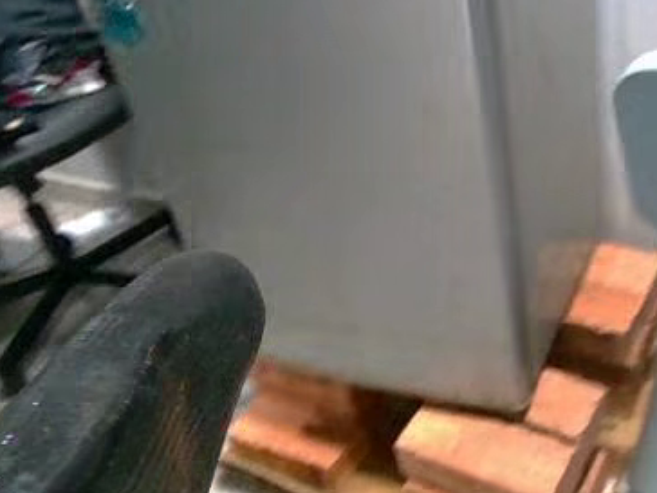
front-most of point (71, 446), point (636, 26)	Point (71, 446)
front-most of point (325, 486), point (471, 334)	Point (471, 334)
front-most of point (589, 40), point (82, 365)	Point (82, 365)
